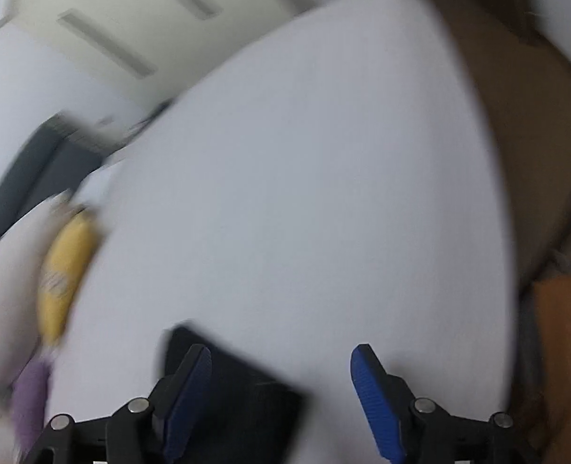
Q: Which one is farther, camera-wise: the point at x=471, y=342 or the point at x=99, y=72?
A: The point at x=99, y=72
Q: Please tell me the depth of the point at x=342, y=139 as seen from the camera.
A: 31.6 cm
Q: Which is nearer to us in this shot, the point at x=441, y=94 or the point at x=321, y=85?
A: The point at x=441, y=94
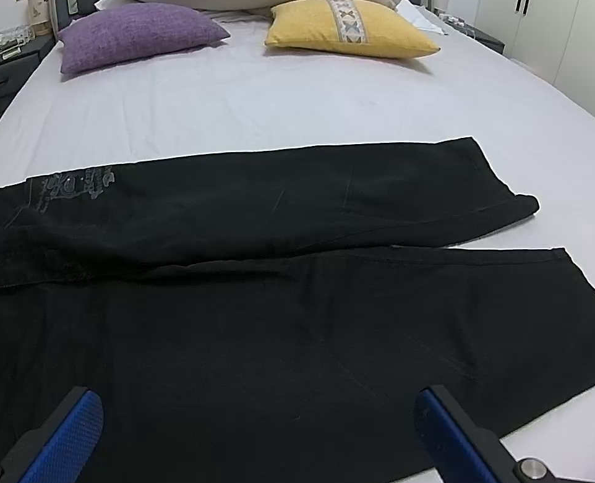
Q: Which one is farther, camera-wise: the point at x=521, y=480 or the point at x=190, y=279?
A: The point at x=190, y=279
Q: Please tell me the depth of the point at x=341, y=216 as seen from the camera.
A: 37.7 cm
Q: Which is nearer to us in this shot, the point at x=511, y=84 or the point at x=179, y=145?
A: The point at x=179, y=145
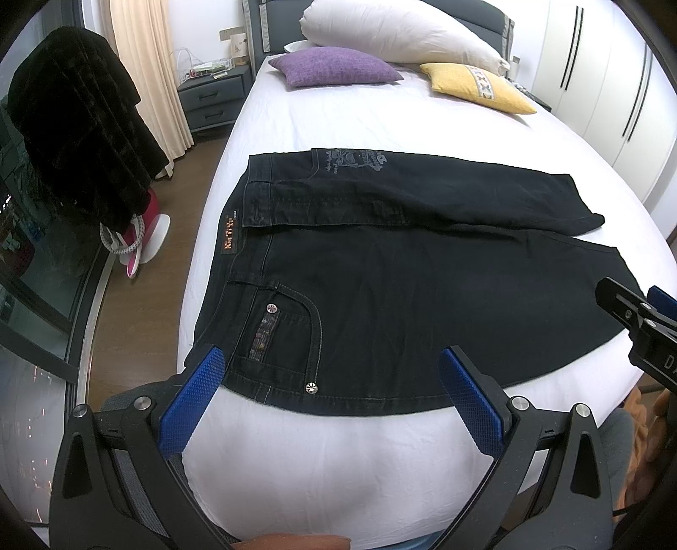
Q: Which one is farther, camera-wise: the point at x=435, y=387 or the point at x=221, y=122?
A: The point at x=221, y=122
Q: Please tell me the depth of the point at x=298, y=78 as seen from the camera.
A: 67.3 cm
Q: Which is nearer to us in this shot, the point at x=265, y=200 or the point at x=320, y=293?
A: The point at x=320, y=293
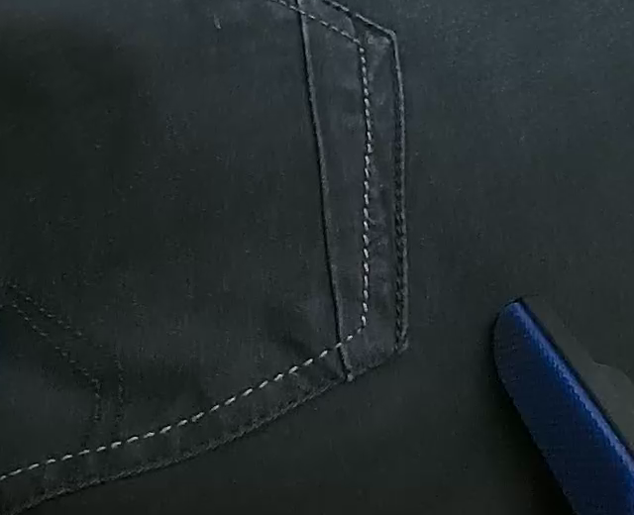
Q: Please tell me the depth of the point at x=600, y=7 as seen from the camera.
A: 14.3 cm
